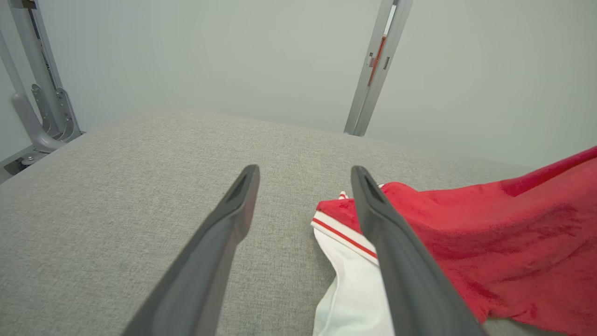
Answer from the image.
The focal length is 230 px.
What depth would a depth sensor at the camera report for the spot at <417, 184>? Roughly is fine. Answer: approx. 33 centimeters
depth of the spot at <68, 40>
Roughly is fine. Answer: approx. 65 centimeters
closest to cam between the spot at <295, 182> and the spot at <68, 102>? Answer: the spot at <295, 182>
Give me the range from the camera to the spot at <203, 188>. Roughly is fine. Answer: approx. 26 centimeters
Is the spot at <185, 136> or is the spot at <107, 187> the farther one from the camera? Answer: the spot at <185, 136>
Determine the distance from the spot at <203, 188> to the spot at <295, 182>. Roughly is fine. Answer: approx. 11 centimeters
